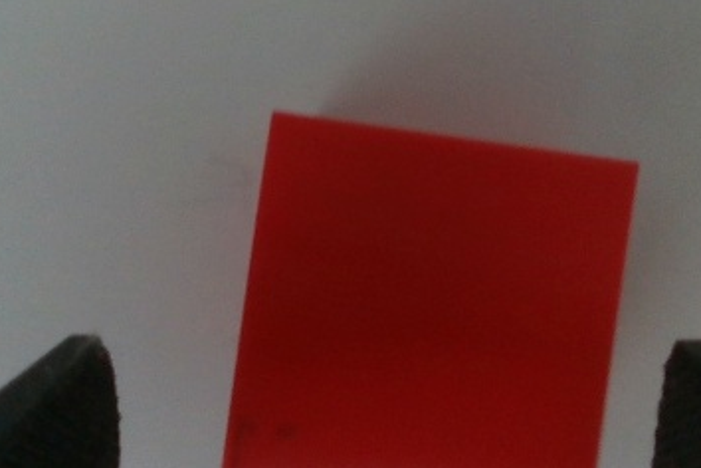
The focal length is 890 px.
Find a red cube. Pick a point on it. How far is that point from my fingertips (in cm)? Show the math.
Where the fingertips would meet: at (388, 399), depth ≈ 11.9 cm
Red cube: at (432, 288), depth ≈ 13.9 cm
Forward = object depth − fingertip depth = 13.9 − 11.9 = 2.0 cm
Right of the fingertips ≈ 0.8 cm
Down from the fingertips ≈ -1.2 cm
Straight-line distance = √(forward² + right² + down²) = √(2.0² + 0.8² + (-1.2)²) = 2.5 cm
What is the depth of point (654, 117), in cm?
17.1
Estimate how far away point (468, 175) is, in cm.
13.9
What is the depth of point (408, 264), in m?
0.140
